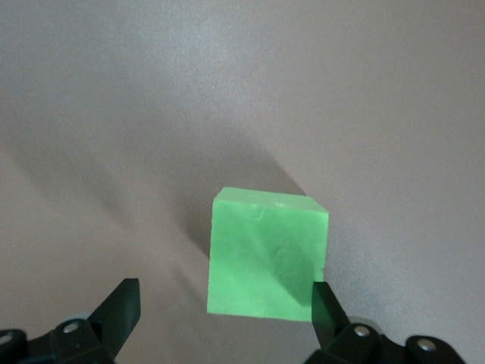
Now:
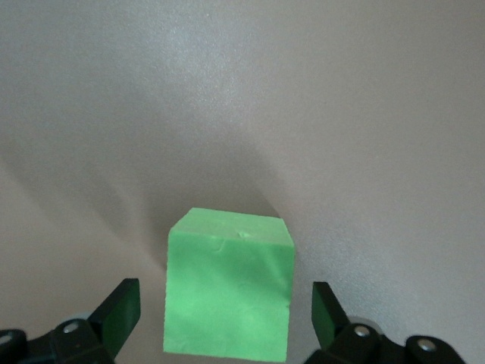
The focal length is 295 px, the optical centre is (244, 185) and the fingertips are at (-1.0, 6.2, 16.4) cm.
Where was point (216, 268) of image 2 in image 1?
[256, 234]
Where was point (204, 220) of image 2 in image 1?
[240, 194]
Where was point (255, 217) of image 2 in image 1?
[283, 194]
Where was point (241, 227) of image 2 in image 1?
[275, 200]
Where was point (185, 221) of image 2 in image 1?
[223, 194]
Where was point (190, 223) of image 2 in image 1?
[229, 196]
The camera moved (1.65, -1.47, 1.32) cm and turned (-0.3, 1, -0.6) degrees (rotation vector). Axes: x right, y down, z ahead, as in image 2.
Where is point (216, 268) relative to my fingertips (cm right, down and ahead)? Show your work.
Same point in image 1: (256, 234)
Lens distortion: small
Corrected for the turn = (256, 234) rotated by (0.3, -1, 0.6) degrees = (250, 232)
Disparity in y = 232 - 268 = -36 px
Pixels from centre = 232 - 185 = 47 px
Depth = (focal length * move down - pixels from centre * move ahead) / disparity = (295 * (-1.47) - 47 * 1.32) / (-36) = (-433.65 - 62.04) / (-36) = -495.69 / (-36) = 13.8 cm
Right of the camera = (x - centre x) * depth / focal length = (216 - 244) * 13.8 / 295 = -1.3 cm
Down from the camera = (y - centre y) * depth / focal length = (268 - 185) * 13.8 / 295 = 3.9 cm
Offset = (right, down, depth) - fingertips = (-1.3, 3.9, 13.8) - (-1.0, 6.2, 16.4) = (-0.3, -2.3, -2.6) cm
If I closed now, would that point be between the fingertips? no
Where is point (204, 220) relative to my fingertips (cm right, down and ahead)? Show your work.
Same point in image 1: (240, 194)
Lens distortion: small
Corrected for the turn = (240, 194) rotated by (0.3, -1, 0.6) degrees = (235, 192)
Disparity in x = 235 - 204 = 31 px
Pixels from centre = 235 - 244 = -9 px
Depth = (focal length * move right - pixels from centre * move ahead) / disparity = (295 * 1.65 - (-9) * 1.32) / 31 = (486.75 - (-11.88)) / 31 = 498.63 / 31 = 16.1 cm
Right of the camera = (x - centre x) * depth / focal length = (204 - 244) * 16.1 / 295 = -2.2 cm
Down from the camera = (y - centre y) * depth / focal length = (220 - 185) * 16.1 / 295 = 1.9 cm
Offset = (right, down, depth) - fingertips = (-2.2, 1.9, 16.1) - (-1.0, 6.2, 16.4) = (-1.2, -4.3, -0.3) cm
If I closed now, would that point be between the fingertips? no
